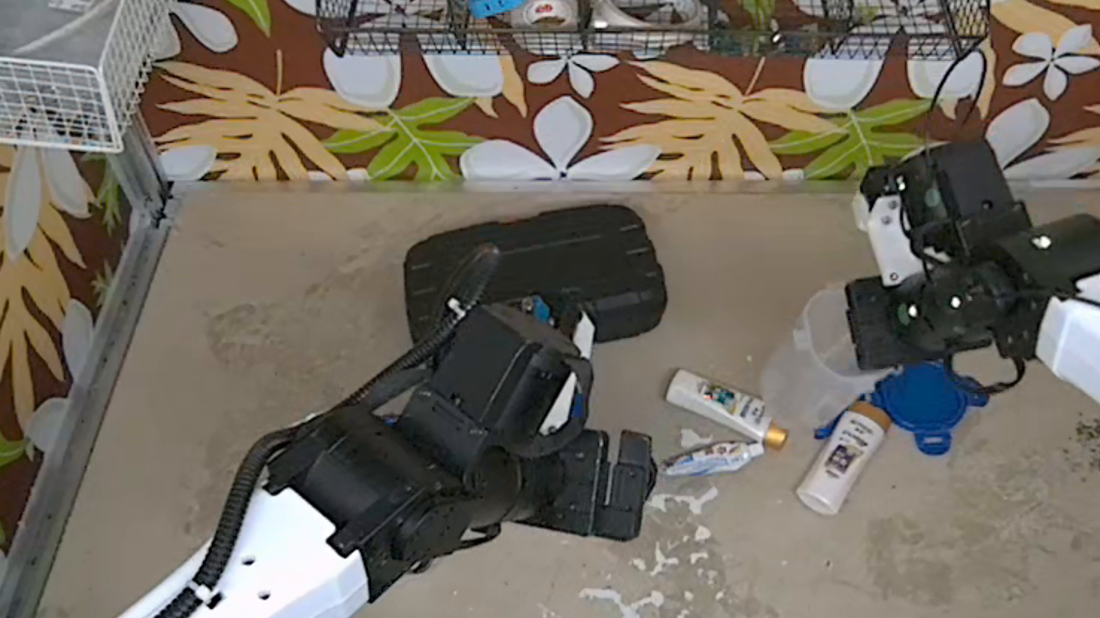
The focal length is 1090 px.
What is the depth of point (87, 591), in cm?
93.8
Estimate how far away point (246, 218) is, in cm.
123.0
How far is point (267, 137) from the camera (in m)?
1.227
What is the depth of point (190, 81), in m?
1.159
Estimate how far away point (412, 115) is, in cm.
120.8
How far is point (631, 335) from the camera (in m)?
1.112
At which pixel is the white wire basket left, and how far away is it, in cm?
(33, 0), 87.1 cm
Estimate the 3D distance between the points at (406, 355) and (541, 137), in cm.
66.8
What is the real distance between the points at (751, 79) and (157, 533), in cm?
73.4
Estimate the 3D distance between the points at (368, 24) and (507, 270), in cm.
29.0
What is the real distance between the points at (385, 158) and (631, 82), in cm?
30.2
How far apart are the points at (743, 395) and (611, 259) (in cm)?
19.5
